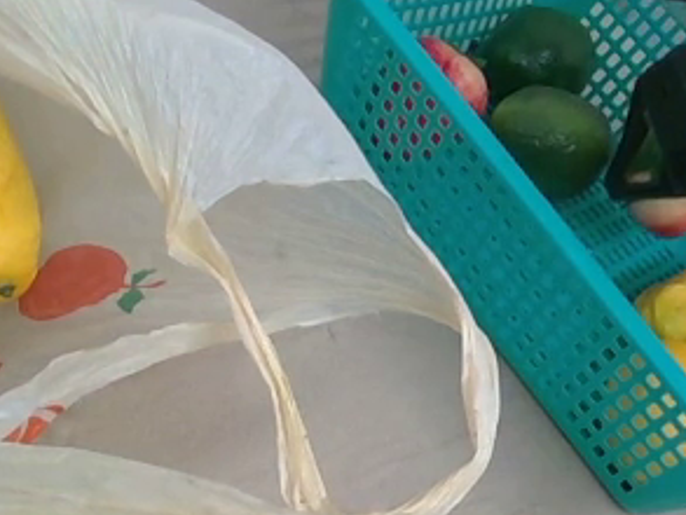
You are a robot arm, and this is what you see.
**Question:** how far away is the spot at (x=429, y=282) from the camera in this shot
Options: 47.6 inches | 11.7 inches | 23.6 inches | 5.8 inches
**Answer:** 11.7 inches

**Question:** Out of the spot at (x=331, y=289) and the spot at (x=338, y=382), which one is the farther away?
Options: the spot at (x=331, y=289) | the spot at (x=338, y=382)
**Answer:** the spot at (x=338, y=382)

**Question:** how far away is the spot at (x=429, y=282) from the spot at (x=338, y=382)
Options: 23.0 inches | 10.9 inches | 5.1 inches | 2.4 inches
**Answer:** 5.1 inches

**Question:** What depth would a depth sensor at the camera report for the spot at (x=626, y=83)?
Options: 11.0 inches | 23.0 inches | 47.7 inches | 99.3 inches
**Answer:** 23.0 inches

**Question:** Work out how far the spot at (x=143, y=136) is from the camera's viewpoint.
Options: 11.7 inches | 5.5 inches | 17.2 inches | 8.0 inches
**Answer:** 11.7 inches

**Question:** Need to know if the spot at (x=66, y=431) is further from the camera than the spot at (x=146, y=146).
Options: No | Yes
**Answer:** Yes

